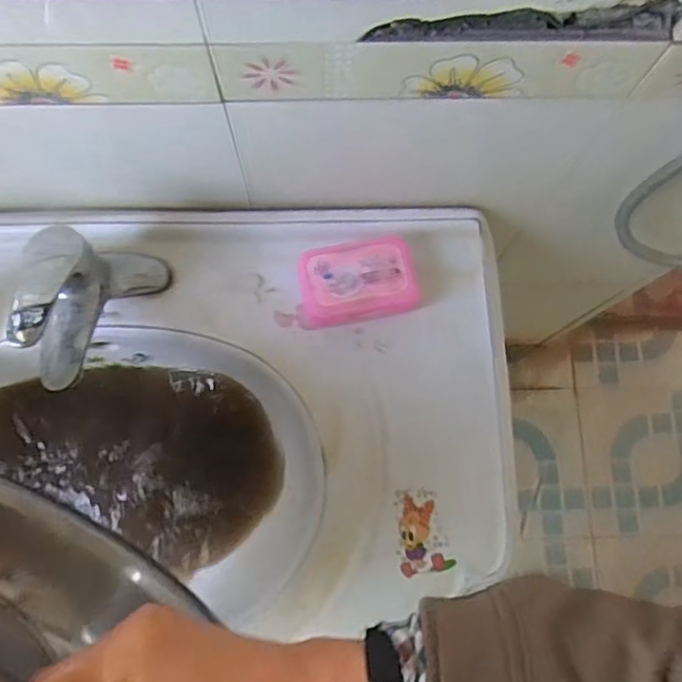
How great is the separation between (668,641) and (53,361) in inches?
18.38

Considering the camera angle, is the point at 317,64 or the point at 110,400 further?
the point at 110,400

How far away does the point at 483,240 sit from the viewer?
2.042ft

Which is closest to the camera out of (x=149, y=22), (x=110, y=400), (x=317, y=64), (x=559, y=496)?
(x=149, y=22)

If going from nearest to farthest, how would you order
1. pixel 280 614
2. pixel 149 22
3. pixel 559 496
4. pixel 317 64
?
1. pixel 149 22
2. pixel 317 64
3. pixel 280 614
4. pixel 559 496

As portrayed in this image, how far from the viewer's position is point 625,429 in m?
1.311

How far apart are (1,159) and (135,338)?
0.671ft

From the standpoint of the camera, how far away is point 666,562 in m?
1.232

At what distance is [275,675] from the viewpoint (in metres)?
0.281

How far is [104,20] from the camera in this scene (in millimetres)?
377

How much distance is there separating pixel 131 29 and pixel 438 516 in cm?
45.9

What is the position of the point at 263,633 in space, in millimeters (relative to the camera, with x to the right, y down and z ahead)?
(-71, 265, 564)

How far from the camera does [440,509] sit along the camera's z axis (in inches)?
22.34

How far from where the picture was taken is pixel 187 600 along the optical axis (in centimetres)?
52.2

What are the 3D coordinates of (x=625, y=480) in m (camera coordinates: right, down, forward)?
(0.591, 0.290, 1.283)

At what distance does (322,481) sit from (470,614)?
282 millimetres

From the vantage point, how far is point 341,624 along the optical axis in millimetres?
543

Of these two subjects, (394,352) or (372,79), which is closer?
(372,79)

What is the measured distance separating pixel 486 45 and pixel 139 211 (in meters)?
0.359

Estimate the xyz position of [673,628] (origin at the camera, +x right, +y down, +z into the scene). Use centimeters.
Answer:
(15.6, 13.4, 29.1)

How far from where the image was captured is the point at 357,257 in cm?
57.2

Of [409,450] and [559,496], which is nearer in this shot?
[409,450]

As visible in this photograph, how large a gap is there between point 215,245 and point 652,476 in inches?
43.36
